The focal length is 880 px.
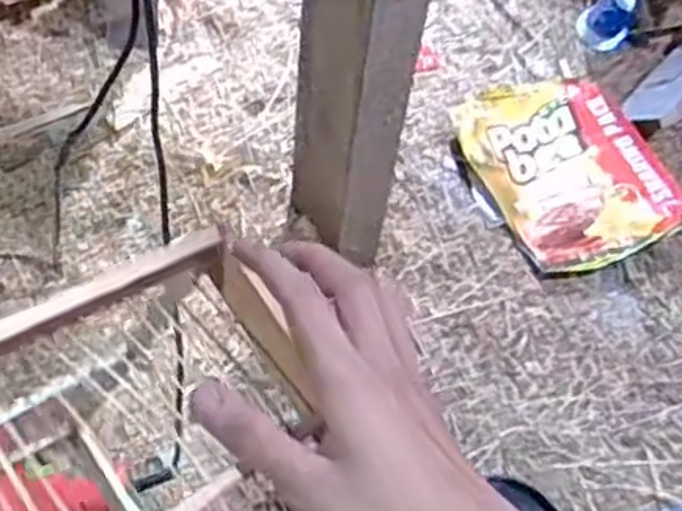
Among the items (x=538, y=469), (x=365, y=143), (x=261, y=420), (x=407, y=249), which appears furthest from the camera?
(x=407, y=249)

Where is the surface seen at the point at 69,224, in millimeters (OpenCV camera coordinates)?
(-331, -39, 1037)

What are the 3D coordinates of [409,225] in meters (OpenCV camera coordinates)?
(0.079, -0.036, 1.119)

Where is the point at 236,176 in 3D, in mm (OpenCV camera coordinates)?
(-135, -100, 1120)

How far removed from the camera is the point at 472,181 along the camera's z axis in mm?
1197

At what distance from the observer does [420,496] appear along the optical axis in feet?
1.17

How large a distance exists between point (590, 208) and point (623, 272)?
8.9 centimetres

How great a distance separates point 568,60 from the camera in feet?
4.43

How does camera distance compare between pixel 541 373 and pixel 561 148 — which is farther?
pixel 561 148

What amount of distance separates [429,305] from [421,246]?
0.08 metres

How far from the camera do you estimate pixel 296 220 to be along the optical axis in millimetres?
1060

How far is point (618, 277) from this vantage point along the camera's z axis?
1143 millimetres

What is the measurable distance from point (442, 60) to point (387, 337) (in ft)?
3.33

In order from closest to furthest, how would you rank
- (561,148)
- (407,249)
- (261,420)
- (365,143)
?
(261,420)
(365,143)
(407,249)
(561,148)

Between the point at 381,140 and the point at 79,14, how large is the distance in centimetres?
55.3

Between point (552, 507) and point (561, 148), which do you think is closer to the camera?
point (552, 507)

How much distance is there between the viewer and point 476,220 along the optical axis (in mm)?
1150

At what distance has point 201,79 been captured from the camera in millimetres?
1225

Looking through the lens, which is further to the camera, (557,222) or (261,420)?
(557,222)

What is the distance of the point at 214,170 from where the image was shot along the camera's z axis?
43.99 inches

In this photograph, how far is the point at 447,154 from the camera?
1217mm

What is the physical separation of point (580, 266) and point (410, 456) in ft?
2.68

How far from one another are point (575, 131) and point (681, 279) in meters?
0.23
